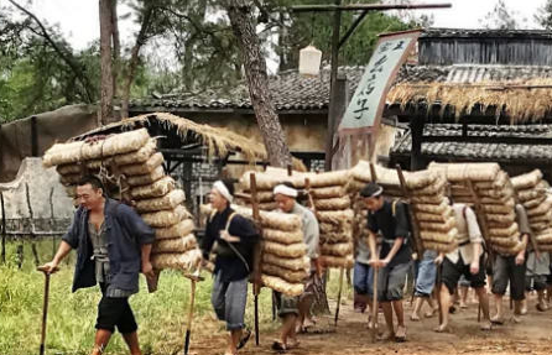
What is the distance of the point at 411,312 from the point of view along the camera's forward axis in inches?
540

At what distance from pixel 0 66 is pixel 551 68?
47.6 feet

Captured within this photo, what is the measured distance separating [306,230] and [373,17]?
23.9m

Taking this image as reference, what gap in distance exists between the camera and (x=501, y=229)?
1215cm

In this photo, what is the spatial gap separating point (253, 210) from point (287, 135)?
11.7 meters

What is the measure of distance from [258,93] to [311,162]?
1095 cm

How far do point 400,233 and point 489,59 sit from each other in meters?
15.6

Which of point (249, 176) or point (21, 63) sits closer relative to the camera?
point (249, 176)

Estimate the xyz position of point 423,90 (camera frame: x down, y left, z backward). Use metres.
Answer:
(-1.22, -2.09, -14.56)

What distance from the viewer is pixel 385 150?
983 inches

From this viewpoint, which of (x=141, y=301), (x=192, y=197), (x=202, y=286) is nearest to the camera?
(x=141, y=301)

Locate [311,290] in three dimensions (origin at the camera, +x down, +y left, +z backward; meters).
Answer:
(1.24, -0.39, -11.24)

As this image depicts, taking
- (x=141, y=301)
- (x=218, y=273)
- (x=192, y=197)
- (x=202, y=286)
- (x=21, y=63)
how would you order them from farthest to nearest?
(x=21, y=63)
(x=192, y=197)
(x=202, y=286)
(x=141, y=301)
(x=218, y=273)

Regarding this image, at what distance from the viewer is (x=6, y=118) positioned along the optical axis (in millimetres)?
29361

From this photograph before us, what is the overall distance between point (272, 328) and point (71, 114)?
11242 mm

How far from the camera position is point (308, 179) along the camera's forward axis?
1088 cm

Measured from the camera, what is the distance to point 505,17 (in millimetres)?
42229

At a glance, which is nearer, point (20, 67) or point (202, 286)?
point (202, 286)

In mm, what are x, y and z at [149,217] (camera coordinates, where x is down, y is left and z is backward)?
(325, 1040, -8369)

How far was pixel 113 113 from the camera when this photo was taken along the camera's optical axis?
2002 centimetres

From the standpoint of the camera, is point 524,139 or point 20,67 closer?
point 524,139

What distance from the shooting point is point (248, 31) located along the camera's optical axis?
12901 millimetres

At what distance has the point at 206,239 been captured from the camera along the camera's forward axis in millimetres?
9320
